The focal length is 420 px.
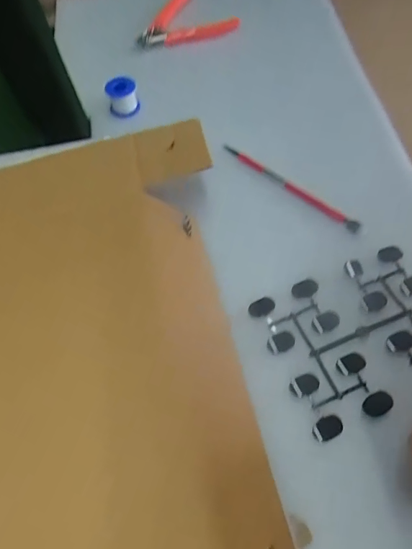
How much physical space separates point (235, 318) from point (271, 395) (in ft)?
0.196

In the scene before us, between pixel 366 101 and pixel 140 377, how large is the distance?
257 millimetres

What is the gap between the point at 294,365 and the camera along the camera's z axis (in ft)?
0.909

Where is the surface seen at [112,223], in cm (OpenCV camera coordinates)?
(-6.9, -3.7, 30.4)

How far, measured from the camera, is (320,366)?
10.81 inches

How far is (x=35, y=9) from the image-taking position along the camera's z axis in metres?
0.303

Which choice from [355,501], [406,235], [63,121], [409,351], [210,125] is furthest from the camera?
[406,235]

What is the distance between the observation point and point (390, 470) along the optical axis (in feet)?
0.816

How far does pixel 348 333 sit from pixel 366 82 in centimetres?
16.4

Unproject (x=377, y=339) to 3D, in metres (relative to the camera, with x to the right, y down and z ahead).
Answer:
(0.115, 0.044, 0.280)

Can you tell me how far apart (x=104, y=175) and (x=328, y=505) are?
0.261 metres

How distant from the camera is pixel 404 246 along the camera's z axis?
1.706 ft

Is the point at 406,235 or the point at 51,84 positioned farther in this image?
the point at 406,235

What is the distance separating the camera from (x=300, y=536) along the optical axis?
23.3cm

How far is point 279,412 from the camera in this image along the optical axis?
267mm

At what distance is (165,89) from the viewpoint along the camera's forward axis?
48.4 cm

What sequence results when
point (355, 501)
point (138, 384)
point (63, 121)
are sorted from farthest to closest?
point (63, 121)
point (138, 384)
point (355, 501)

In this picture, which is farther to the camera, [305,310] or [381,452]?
[305,310]

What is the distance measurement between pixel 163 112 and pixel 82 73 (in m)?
0.154

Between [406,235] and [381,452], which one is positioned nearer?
[381,452]

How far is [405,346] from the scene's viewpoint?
0.274m

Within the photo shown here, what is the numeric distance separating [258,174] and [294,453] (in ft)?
0.718

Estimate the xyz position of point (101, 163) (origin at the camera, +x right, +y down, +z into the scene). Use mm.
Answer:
(-77, -81, 307)
